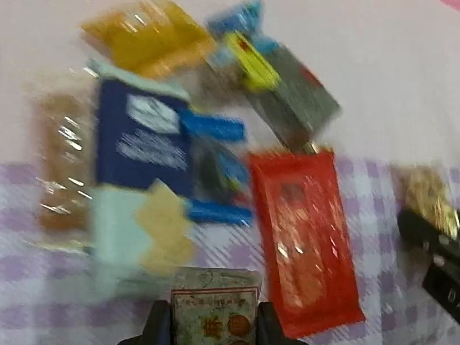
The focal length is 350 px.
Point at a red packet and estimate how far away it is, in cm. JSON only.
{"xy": [296, 188], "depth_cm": 20.8}
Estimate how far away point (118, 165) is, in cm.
16.2
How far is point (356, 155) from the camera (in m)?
0.237
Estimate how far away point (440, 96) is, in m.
0.280
